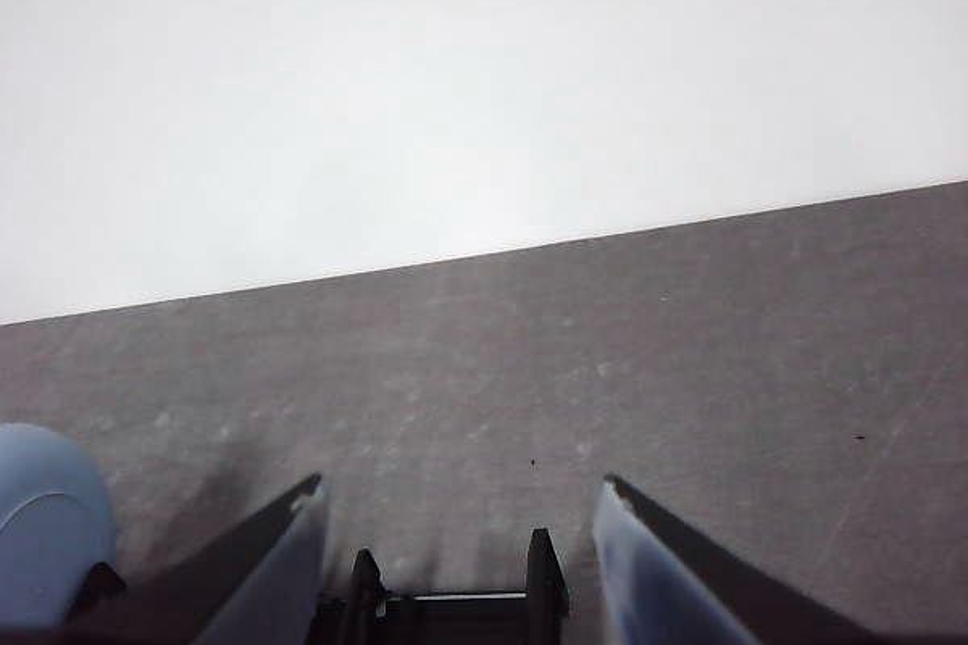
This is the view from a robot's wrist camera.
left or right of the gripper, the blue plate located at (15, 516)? I'd say left.
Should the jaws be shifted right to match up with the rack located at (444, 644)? nope
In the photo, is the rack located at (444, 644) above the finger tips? Nope.
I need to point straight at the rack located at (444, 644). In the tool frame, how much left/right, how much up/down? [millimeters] Shift 12 mm left and 262 mm down.
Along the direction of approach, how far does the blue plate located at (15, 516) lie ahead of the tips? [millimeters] Close to 225 mm.
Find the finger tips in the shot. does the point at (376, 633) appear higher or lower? The point at (376, 633) is lower in the shot.
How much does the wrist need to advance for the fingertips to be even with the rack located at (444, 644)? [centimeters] The rack located at (444, 644): 24.2 cm.
